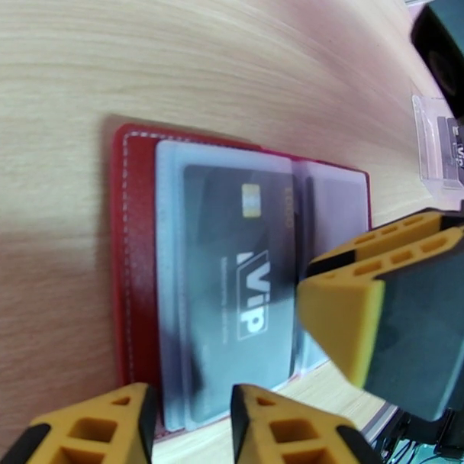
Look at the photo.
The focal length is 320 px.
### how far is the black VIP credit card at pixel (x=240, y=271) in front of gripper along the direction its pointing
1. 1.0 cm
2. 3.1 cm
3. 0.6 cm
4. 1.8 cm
2.

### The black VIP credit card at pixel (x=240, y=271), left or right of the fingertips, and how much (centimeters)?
Right: 1.5 cm

